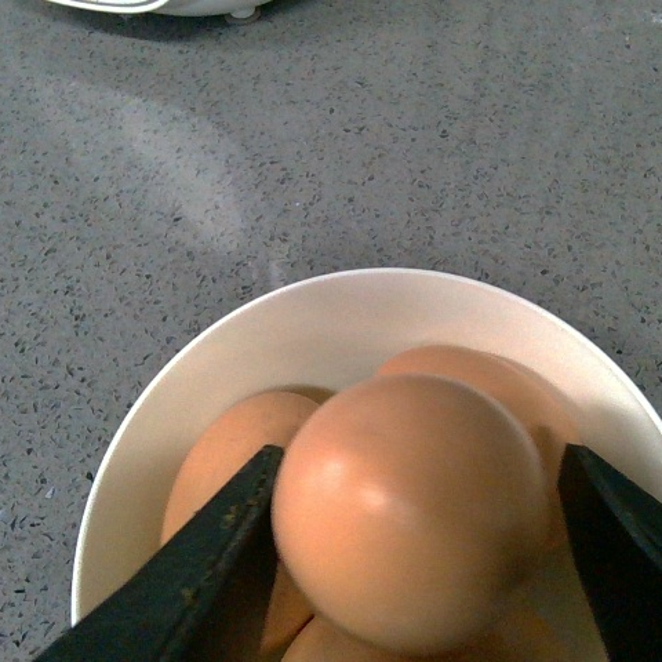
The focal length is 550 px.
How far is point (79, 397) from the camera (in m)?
0.171
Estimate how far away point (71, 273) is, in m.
0.197
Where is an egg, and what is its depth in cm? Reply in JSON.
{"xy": [413, 497], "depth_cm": 7.2}
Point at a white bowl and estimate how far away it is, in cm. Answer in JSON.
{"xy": [320, 331], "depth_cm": 13.5}
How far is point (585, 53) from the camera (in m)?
0.255
